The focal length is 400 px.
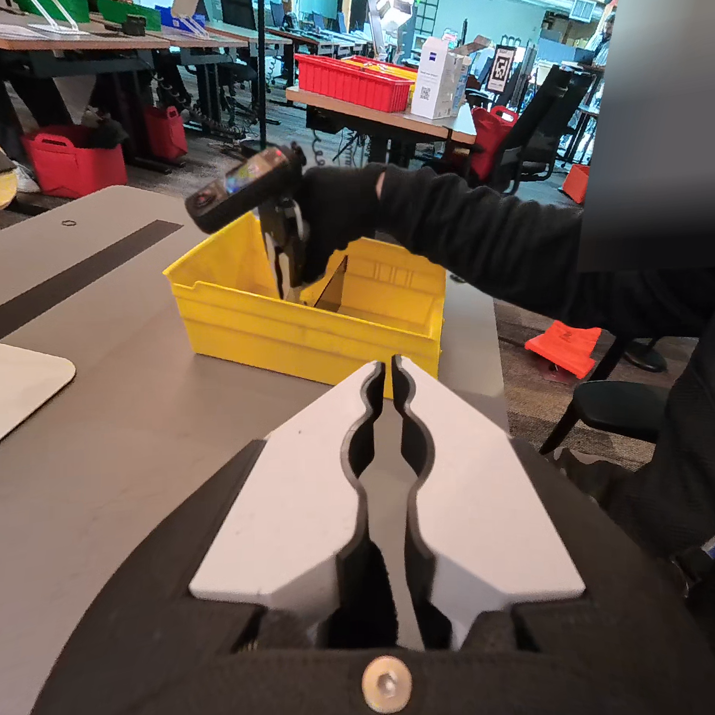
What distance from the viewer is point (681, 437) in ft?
0.935

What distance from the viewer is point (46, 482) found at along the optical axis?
342 millimetres

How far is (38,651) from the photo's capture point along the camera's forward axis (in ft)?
0.813

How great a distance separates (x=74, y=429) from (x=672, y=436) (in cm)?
51.9

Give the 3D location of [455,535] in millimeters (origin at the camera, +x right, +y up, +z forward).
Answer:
(18, -32, 68)

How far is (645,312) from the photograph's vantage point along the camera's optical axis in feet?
1.316

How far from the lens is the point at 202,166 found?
3406 mm

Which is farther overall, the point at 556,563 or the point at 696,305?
the point at 696,305

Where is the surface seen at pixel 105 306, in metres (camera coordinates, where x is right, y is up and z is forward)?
(-0.314, 0.058, 0.551)

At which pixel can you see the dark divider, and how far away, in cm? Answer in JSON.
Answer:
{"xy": [332, 285], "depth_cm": 54.3}

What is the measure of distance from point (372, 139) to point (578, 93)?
1664 mm

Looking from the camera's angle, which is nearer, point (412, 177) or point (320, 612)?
point (320, 612)

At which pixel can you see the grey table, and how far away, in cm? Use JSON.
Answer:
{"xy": [80, 444], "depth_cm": 37.6}

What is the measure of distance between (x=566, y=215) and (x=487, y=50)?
511.7 centimetres

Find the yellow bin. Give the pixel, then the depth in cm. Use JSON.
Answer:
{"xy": [273, 335], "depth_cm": 44.6}

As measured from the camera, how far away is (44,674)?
0.781 feet

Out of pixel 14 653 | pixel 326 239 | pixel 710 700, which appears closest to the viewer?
pixel 710 700

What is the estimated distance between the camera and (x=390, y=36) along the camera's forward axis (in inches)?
134.75

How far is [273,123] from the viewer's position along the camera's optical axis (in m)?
5.037

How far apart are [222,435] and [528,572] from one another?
1.244 ft
